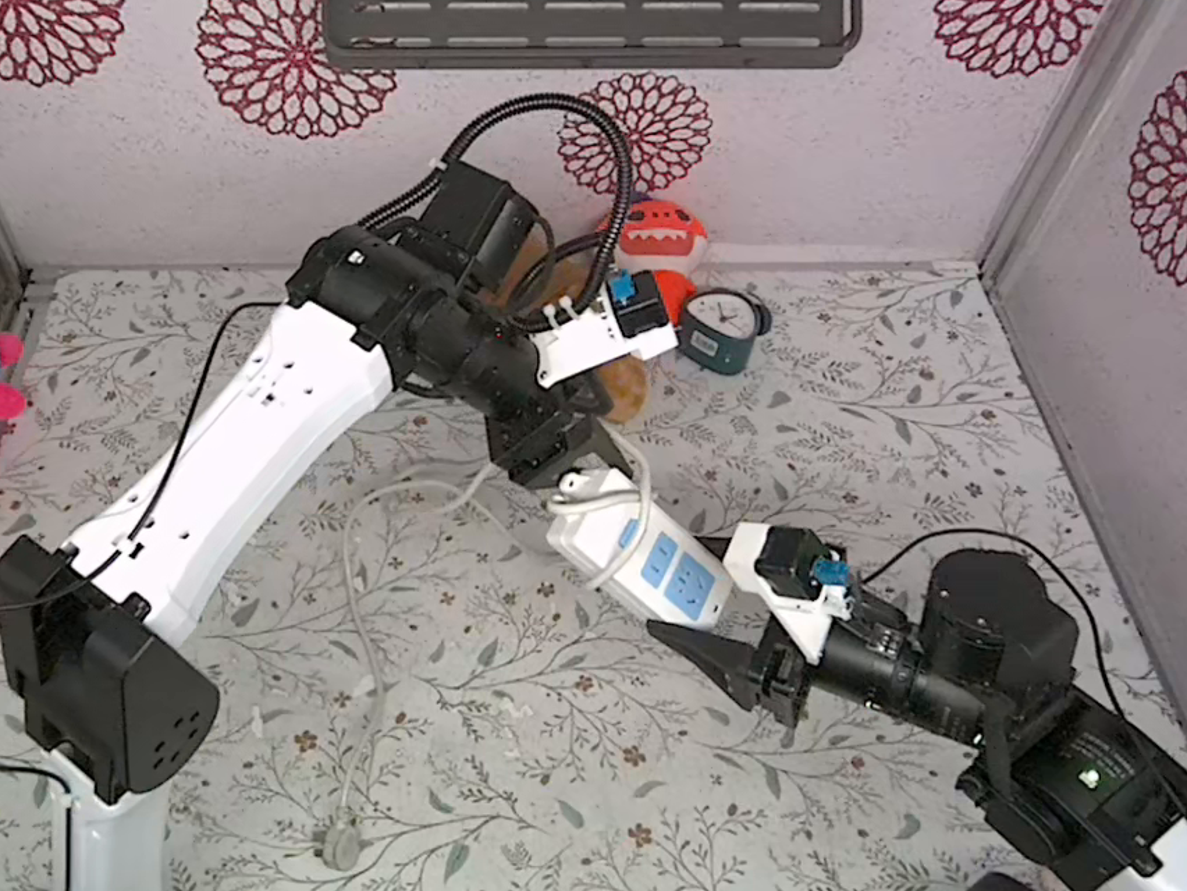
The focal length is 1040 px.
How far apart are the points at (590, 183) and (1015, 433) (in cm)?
53.0
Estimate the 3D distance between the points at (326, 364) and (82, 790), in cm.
25.6
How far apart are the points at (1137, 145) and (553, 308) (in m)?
0.754
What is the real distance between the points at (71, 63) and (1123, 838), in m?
1.062
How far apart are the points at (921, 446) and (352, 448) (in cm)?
59.5
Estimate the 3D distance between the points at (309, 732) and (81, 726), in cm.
40.8
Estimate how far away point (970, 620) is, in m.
0.526
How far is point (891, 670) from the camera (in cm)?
59.1
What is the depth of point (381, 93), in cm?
110.5
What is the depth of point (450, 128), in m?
1.137
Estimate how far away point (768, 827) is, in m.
0.842
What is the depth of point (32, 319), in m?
1.229
